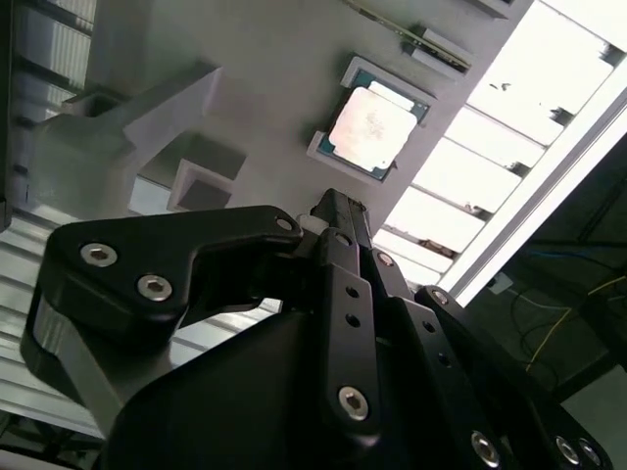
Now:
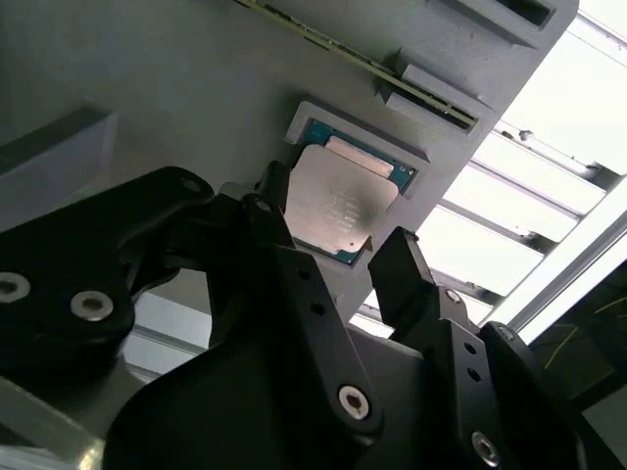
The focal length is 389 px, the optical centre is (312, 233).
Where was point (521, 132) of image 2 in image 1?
[503, 85]
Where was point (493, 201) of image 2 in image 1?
[483, 135]
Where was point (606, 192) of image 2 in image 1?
[564, 127]
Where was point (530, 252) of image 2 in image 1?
[512, 176]
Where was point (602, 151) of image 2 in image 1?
[561, 97]
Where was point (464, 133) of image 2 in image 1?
[462, 76]
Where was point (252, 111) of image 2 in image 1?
[316, 65]
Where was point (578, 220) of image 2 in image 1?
[545, 150]
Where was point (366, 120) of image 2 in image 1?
[395, 72]
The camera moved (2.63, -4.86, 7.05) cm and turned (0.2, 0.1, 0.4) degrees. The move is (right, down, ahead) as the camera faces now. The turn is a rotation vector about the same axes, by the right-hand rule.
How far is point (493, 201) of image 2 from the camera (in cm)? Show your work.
Match in image 1: (483, 135)
Lens distortion: small
Without the rotation = (483, 135) rotated by (-0.2, -0.1, -0.4) degrees = (481, 135)
Disparity in y = 135 − 201 = -66 px
Pixels from centre = 135 − 233 = -98 px
Depth = (focal length × move down − pixels from centre × move ahead) ÷ disparity = (389 × (-4.86) − (-98) × 7.05) ÷ (-66) = (-1890.54 − (-690.9)) ÷ (-66) = -1199.64 ÷ (-66) = 18.2 cm
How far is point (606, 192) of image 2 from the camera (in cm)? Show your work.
Match in image 1: (564, 127)
Lens distortion: small
Without the rotation = (564, 127) rotated by (-0.2, -0.1, -0.4) degrees = (562, 127)
Disparity in y = 127 − 192 = -65 px
Pixels from centre = 127 − 233 = -106 px
Depth = (focal length × move down − pixels from centre × move ahead) ÷ disparity = (389 × (-4.86) − (-106) × 7.05) ÷ (-65) = (-1890.54 − (-747.3)) ÷ (-65) = -1143.24 ÷ (-65) = 17.6 cm
